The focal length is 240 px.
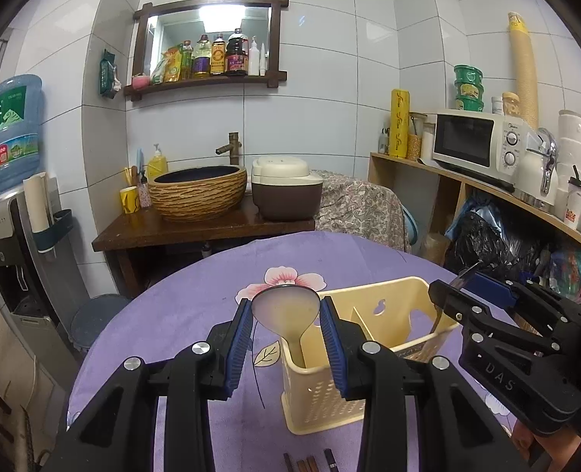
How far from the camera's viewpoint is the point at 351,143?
1172 mm

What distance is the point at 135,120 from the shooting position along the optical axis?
0.845 meters

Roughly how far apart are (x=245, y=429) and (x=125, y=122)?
1229 mm

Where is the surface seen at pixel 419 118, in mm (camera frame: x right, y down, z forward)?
(640, -589, 938)

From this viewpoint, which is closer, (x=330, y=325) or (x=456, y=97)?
(x=330, y=325)

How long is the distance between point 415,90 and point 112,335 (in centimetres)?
153.2

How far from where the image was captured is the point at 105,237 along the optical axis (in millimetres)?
634

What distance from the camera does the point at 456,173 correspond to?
2.388ft

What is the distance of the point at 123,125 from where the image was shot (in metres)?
0.811

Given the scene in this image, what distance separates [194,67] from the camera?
2.524 ft

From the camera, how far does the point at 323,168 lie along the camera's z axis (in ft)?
3.933

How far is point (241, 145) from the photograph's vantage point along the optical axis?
1.045 meters

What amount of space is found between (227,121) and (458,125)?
1.018 meters

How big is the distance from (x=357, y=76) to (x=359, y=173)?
0.558 m

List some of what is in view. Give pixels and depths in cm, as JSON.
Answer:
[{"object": "woven basin", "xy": [198, 193], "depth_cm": 67.7}, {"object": "rice cooker", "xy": [286, 193], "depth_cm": 68.8}, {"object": "microwave", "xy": [478, 143], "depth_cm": 62.2}, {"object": "pale spoon", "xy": [282, 316], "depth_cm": 12.3}, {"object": "cream plastic caddy", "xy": [386, 324], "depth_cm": 21.4}, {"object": "purple floral tablecloth", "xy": [194, 309], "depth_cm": 36.1}]

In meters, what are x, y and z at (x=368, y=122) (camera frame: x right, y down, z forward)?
(0.432, -0.629, 1.143)

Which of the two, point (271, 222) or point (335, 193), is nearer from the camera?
point (271, 222)

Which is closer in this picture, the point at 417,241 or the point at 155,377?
the point at 155,377
